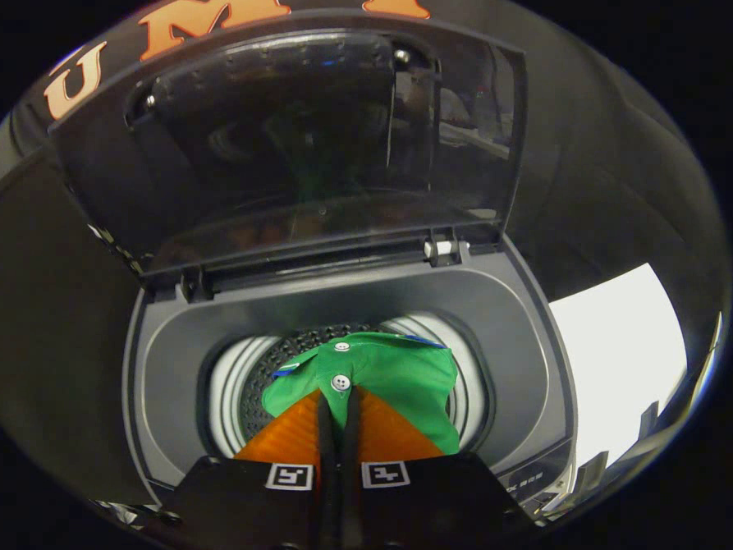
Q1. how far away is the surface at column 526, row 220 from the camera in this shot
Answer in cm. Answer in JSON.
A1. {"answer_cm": 81.2}

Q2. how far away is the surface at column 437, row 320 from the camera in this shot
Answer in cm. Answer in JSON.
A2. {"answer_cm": 27.4}

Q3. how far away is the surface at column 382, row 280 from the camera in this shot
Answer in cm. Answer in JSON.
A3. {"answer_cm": 21.9}

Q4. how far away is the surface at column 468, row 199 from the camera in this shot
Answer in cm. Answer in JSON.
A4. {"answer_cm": 21.0}

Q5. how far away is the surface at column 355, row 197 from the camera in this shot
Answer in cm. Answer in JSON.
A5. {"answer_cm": 19.7}

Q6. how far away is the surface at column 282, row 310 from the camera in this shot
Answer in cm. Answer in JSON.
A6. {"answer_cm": 22.8}

